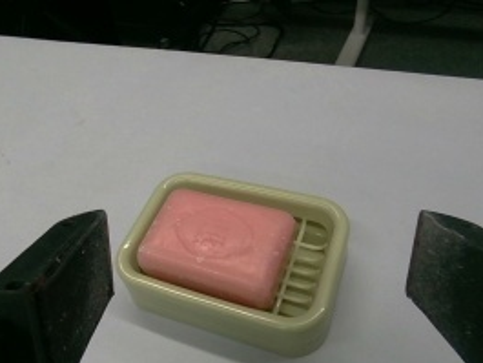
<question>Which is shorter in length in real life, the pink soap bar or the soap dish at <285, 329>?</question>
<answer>pink soap bar</answer>
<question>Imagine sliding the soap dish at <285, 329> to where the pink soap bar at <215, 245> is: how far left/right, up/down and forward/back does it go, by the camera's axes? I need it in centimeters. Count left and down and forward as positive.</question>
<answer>(+3, -4, +2)</answer>
